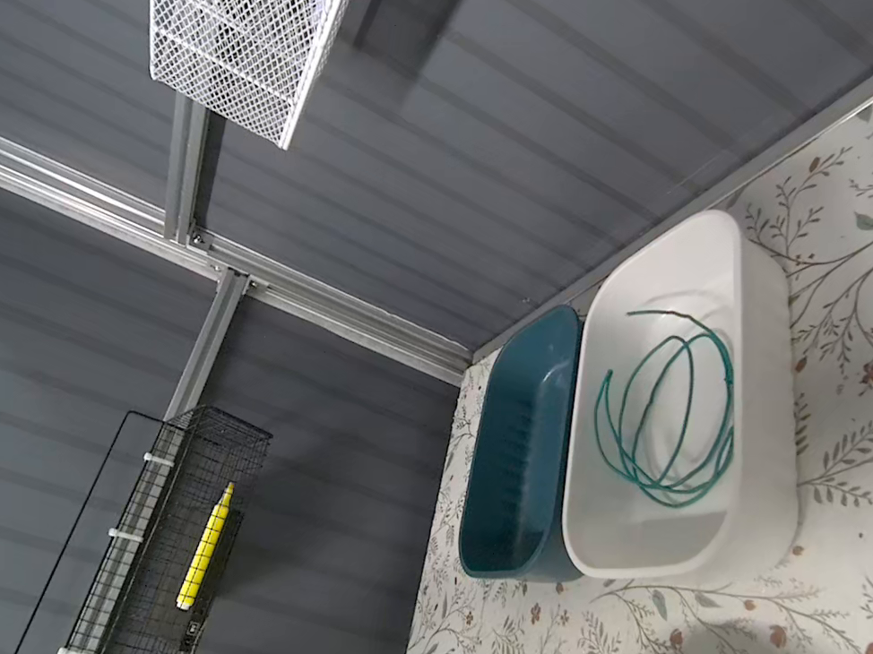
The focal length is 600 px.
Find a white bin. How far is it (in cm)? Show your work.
Pixel: (738, 277)
Opposite edges: (679, 225), (679, 584)
Apparent span = 584 - 225 = 359 px
Physical span ≈ 24.9 cm
Distance = focal length × physical span / apparent span = 600 × 24.9 / 359 = 41.6 cm
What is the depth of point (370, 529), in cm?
86.6
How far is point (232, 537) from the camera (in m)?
0.653
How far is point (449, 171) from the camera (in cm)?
64.7
